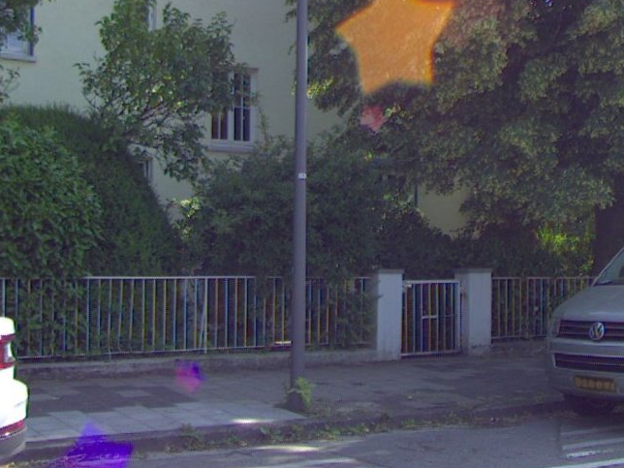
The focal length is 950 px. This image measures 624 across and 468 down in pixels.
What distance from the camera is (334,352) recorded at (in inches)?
486

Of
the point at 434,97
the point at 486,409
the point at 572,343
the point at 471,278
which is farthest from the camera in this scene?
the point at 471,278

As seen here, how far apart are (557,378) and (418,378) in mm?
1848

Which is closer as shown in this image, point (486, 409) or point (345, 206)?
point (486, 409)

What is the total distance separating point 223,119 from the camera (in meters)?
18.3

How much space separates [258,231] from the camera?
1184 cm

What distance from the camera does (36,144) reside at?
34.7 feet

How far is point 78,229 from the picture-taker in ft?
35.0

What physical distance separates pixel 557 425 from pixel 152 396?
3774 millimetres

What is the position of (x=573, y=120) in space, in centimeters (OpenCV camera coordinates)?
(414, -173, 1533)

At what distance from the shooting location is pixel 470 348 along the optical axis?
13584 millimetres

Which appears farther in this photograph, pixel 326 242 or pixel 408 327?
pixel 408 327

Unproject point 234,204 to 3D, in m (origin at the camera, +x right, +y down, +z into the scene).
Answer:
(-0.96, -0.34, 11.73)

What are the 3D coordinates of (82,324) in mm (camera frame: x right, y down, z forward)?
(-2609, 983, 10733)

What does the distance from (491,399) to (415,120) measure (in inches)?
216

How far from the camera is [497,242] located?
14.6m

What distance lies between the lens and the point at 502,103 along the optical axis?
13.9m

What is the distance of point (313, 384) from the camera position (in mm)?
9983

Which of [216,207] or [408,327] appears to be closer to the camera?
[216,207]

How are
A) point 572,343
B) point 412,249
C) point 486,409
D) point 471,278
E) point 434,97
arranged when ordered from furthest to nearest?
1. point 412,249
2. point 471,278
3. point 434,97
4. point 486,409
5. point 572,343

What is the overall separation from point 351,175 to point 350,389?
3302 mm

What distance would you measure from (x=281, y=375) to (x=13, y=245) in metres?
3.29

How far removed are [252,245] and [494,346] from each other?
4.17m
